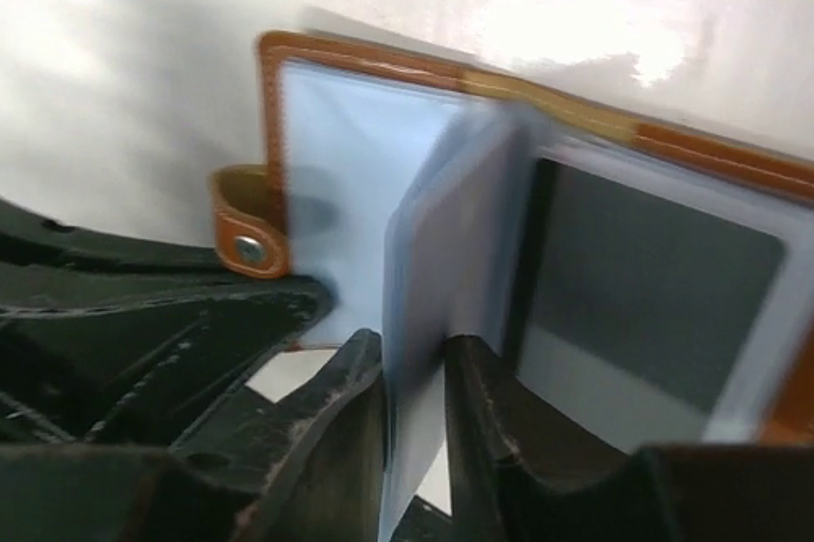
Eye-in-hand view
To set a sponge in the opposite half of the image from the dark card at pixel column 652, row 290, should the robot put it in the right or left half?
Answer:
left
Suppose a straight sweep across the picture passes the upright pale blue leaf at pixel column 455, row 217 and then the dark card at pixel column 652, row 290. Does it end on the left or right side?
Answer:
right
